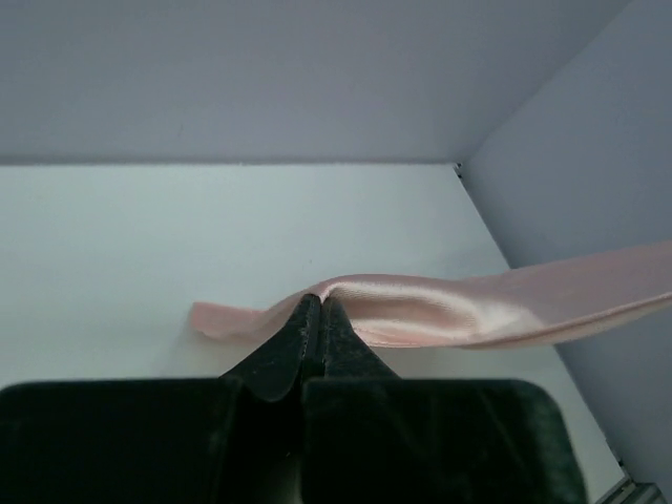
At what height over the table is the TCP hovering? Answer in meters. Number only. 0.401
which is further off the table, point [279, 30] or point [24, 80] point [279, 30]
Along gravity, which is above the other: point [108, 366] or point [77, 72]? point [77, 72]
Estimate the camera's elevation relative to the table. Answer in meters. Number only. 0.526
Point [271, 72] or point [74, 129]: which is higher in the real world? point [271, 72]
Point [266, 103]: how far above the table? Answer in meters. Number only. 0.129
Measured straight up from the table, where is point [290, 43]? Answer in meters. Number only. 0.229
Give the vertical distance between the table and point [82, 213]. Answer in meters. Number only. 0.000
